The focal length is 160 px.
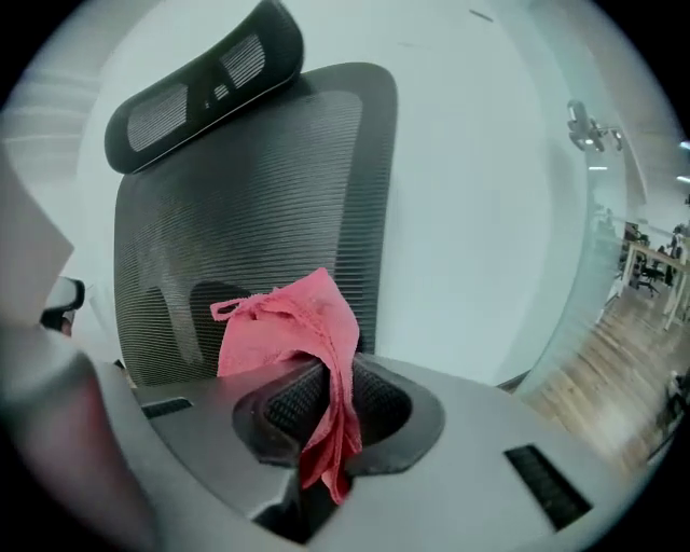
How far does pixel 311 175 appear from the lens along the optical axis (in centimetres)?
13.1

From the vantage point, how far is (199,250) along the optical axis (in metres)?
0.14

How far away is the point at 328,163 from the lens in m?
0.13

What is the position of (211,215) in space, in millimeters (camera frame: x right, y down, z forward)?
(-141, -61, 137)

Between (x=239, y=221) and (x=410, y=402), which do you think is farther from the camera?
(x=239, y=221)

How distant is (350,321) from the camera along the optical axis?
0.336 feet

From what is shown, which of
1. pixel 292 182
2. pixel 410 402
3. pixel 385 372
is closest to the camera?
pixel 410 402

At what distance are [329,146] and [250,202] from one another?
9.1 cm

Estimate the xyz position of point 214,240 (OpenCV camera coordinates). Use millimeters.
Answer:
(-134, -33, 138)

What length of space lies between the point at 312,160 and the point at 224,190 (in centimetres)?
9.7

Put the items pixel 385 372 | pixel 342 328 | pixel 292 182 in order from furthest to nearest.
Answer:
pixel 292 182 → pixel 342 328 → pixel 385 372

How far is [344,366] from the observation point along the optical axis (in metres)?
0.09

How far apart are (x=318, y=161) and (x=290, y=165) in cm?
2.7

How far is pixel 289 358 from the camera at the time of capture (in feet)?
0.30

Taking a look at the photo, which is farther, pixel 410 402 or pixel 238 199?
pixel 238 199

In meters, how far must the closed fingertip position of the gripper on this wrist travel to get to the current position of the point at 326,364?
0.02

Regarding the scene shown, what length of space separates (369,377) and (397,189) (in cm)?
14.2

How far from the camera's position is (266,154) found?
13.5 centimetres

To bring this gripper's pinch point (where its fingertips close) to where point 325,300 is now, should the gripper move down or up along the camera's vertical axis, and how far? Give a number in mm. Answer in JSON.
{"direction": "up", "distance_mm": 36}

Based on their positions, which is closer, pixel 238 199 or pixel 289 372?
pixel 289 372

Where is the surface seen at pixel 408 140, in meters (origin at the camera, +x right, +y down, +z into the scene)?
(0.059, -0.126, 0.124)

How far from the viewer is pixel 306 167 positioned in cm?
13.1

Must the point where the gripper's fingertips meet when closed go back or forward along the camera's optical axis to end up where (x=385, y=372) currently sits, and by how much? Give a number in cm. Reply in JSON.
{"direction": "back", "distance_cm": 3.1}

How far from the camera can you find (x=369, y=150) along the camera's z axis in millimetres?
125

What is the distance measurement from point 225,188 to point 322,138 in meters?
0.11

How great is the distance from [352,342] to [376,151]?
15.7 cm

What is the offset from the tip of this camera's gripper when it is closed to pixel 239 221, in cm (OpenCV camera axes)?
(-9.3, -10.2, 2.8)
